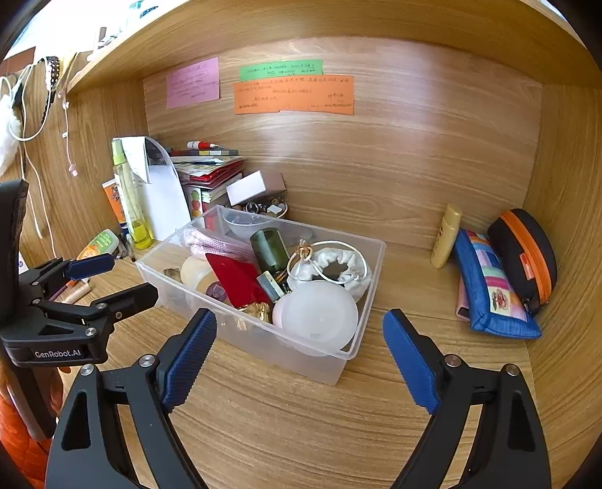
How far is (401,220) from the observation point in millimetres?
376

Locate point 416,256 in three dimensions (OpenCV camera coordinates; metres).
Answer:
(0.199, 0.019, 0.371)

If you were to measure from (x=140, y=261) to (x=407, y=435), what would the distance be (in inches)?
13.46

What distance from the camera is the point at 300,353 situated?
179 mm

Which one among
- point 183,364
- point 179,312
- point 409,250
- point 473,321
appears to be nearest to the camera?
point 183,364

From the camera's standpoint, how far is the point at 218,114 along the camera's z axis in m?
0.378

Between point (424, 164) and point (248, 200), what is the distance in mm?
285

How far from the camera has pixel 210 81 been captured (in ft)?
1.120

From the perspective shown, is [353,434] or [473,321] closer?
[353,434]

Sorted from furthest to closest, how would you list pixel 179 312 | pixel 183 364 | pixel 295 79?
pixel 295 79 → pixel 179 312 → pixel 183 364

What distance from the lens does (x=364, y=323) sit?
0.582 ft

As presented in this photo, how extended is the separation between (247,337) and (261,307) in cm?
3.5

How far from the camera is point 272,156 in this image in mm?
396

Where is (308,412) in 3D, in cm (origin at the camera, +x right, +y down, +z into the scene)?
(0.8, 15.3, 17.6)

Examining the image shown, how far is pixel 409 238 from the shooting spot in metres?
0.385

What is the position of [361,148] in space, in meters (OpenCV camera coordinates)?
(0.094, -0.150, 0.340)

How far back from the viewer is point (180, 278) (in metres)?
0.271

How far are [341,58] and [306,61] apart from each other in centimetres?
5.5

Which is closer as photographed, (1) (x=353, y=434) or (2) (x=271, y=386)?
(1) (x=353, y=434)

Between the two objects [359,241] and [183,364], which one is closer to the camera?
[183,364]

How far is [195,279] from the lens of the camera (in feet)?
0.749

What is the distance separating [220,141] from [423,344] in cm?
45.6

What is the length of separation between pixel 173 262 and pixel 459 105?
46.8cm
